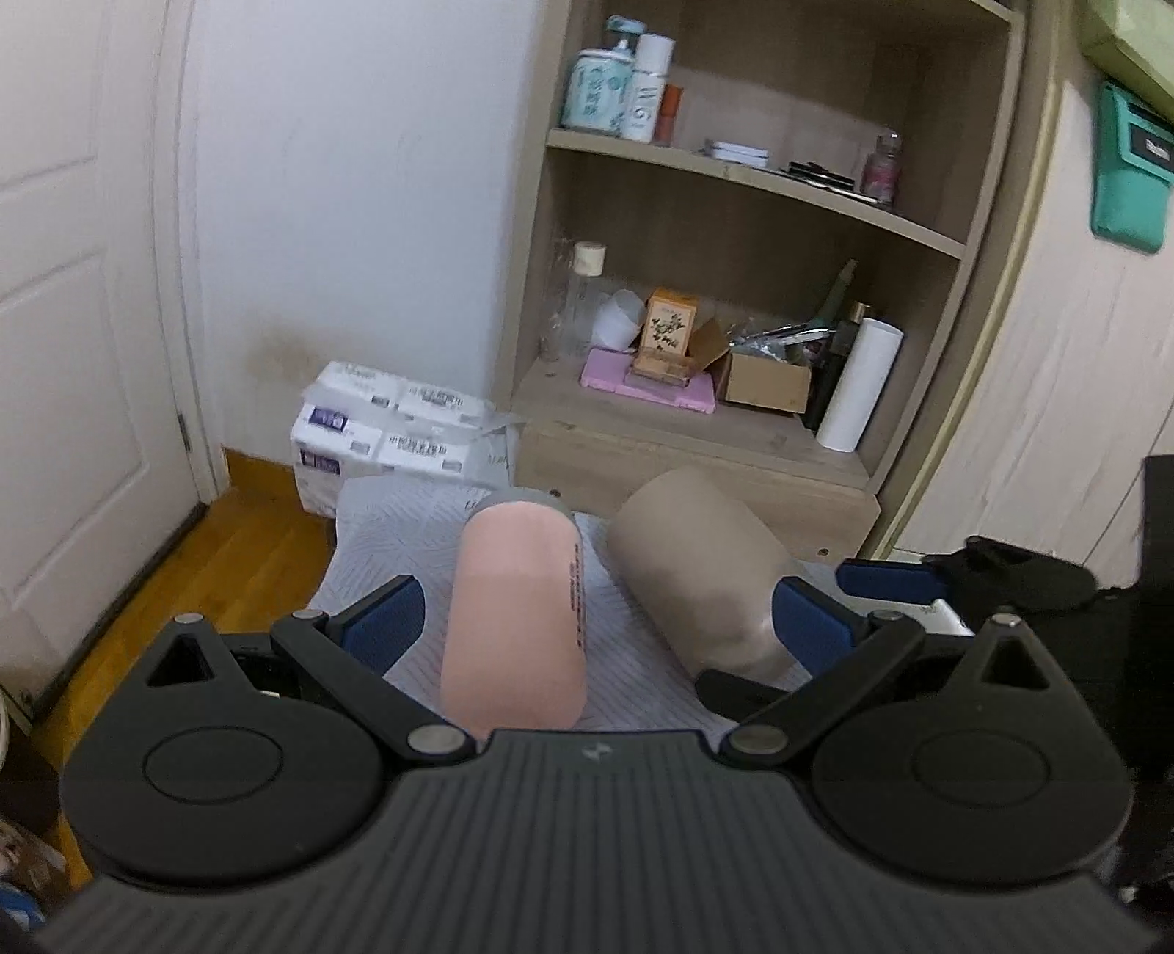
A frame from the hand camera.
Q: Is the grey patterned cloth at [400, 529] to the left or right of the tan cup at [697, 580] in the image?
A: Left
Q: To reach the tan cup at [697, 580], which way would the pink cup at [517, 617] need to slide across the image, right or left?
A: Right
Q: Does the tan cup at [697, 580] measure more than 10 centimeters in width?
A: No
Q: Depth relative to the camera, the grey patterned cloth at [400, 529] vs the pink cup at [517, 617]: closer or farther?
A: Farther
